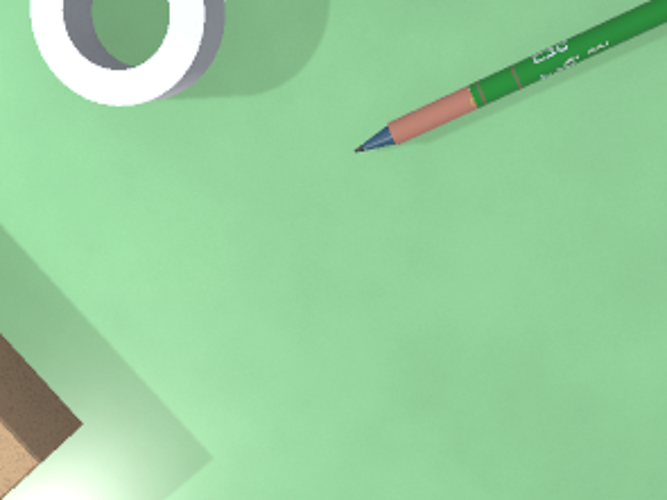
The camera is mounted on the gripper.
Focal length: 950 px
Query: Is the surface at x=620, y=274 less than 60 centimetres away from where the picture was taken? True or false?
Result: True.
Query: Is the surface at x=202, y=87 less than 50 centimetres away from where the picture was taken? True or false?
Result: True.
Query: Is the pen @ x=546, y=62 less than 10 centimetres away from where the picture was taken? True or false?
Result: False.
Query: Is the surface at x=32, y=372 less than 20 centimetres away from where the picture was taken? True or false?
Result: False.
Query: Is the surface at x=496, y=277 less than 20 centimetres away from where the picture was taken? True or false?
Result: False.
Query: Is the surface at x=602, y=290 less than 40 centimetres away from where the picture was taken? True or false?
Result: True.
